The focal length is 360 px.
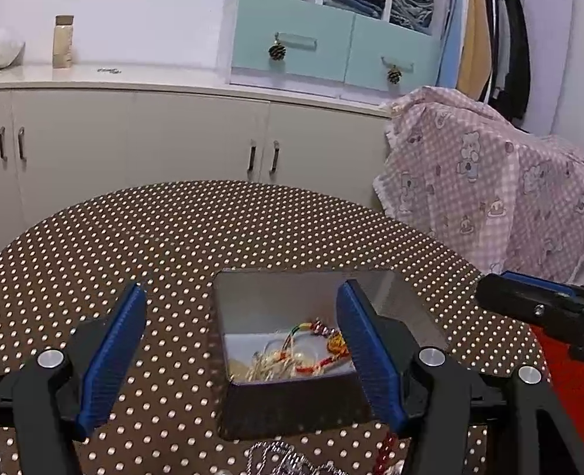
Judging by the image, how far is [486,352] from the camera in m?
0.304

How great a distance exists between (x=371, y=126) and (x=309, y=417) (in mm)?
1022

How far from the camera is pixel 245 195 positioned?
1.636 ft

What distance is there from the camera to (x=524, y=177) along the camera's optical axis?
764mm

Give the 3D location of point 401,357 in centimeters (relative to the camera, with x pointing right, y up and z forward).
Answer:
(2.7, -3.0, 8.3)

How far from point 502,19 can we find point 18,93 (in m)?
1.693

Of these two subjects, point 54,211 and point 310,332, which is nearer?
point 310,332

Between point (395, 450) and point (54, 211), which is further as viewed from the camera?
point (54, 211)

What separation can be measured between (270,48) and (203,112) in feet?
0.942

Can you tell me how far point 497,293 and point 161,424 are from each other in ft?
0.670

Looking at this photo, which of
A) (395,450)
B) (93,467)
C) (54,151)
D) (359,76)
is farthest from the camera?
(359,76)

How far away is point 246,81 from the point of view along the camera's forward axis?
3.292 feet

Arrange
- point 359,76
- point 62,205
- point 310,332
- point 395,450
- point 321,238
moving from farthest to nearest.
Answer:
point 359,76, point 62,205, point 321,238, point 310,332, point 395,450

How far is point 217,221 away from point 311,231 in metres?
0.115

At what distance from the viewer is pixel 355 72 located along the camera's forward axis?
1.079 metres

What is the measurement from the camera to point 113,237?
13.62 inches

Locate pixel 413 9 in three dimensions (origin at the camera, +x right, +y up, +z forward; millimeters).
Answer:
(471, 795, 1061)

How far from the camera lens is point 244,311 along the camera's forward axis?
26.2cm

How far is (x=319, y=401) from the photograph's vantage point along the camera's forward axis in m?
0.190

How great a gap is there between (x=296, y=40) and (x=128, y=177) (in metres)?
0.649

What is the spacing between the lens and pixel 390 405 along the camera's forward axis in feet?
0.235

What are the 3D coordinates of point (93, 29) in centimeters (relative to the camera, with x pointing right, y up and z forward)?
(-72.5, 76.9, 103.4)

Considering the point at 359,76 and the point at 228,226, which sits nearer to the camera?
the point at 228,226
